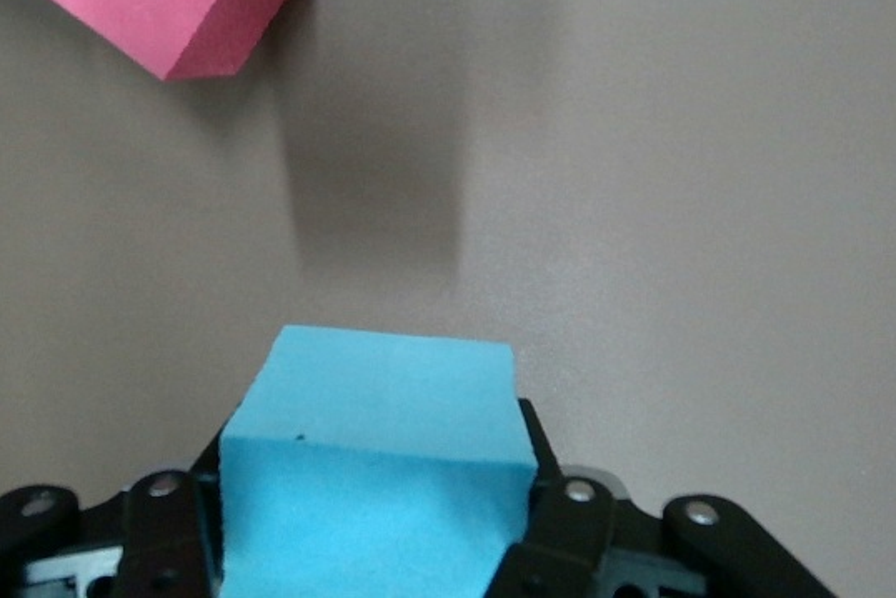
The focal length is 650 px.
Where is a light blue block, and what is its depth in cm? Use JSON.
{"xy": [377, 457], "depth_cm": 11.8}
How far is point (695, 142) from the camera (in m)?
0.244
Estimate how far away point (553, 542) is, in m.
0.095
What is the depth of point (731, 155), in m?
0.244
